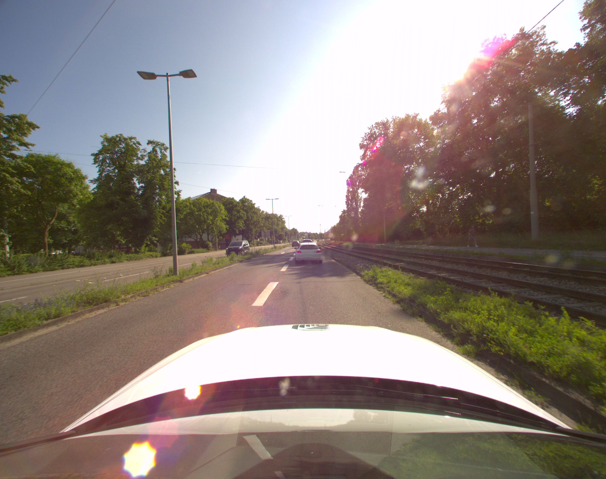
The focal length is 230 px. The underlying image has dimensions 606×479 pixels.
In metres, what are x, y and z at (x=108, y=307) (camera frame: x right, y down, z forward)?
(-4.76, 1.65, 5.44)

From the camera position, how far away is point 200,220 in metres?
36.1

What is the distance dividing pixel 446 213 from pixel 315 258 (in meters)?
23.8

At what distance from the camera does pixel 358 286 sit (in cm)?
721

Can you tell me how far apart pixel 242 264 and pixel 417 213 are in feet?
96.4

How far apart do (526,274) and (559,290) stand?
8.17ft

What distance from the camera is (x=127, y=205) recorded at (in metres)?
22.5

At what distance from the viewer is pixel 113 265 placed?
64.9 ft

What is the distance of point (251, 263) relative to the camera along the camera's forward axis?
1649 cm

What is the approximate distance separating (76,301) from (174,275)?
4.50m

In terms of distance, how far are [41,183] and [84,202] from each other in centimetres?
335

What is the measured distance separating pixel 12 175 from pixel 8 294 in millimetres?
9069

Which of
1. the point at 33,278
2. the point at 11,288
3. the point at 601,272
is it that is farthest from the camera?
the point at 33,278

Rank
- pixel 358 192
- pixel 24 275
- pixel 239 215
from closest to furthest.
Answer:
pixel 24 275
pixel 239 215
pixel 358 192

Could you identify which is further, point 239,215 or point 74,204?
point 239,215

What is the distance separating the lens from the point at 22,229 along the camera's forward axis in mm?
18109

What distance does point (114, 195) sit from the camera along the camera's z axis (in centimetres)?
2298

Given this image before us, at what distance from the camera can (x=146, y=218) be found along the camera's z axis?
2512 centimetres

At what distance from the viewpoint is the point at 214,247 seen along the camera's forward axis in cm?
5033

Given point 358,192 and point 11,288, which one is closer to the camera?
point 11,288

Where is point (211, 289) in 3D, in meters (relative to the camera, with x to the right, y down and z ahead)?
(-3.11, 1.66, 7.39)

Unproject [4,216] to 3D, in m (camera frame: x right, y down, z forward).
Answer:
(-19.69, -1.36, 14.76)

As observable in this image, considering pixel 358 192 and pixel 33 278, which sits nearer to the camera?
pixel 33 278
